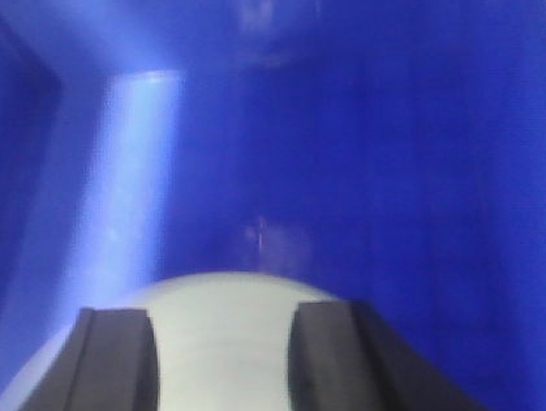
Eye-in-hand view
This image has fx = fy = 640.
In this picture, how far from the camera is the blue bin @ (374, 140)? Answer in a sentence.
The depth of the blue bin @ (374, 140) is 0.428m.
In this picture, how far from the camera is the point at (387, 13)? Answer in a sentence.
The depth of the point at (387, 13) is 0.420m.
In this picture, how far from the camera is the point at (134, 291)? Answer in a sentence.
The depth of the point at (134, 291) is 0.402m.
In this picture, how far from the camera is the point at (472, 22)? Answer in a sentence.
The depth of the point at (472, 22) is 0.376m.
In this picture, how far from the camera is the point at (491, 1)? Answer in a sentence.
The depth of the point at (491, 1) is 0.321m.
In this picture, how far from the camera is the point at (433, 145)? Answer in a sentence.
The depth of the point at (433, 145) is 0.416m.
